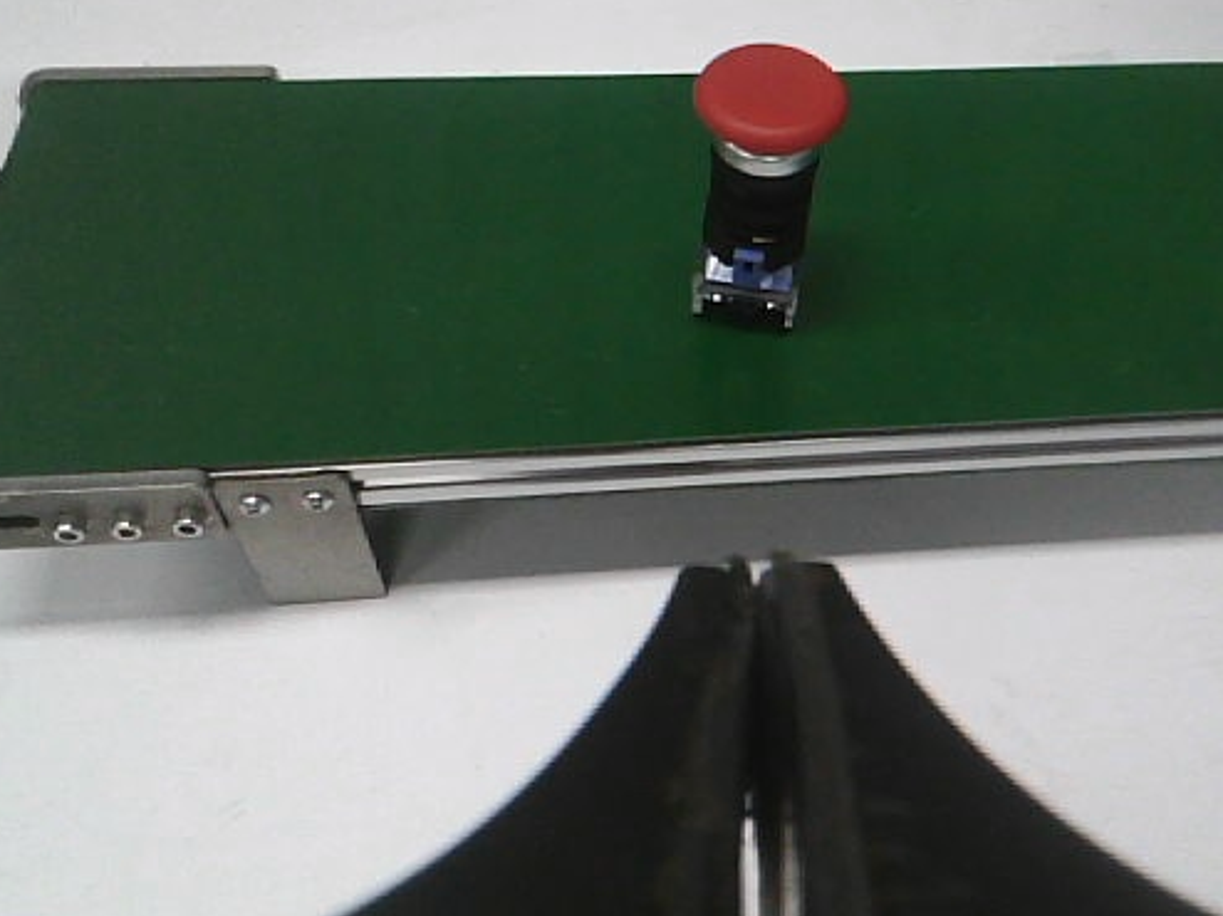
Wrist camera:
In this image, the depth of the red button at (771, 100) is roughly 29.1 cm.
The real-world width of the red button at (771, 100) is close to 3.7 cm.
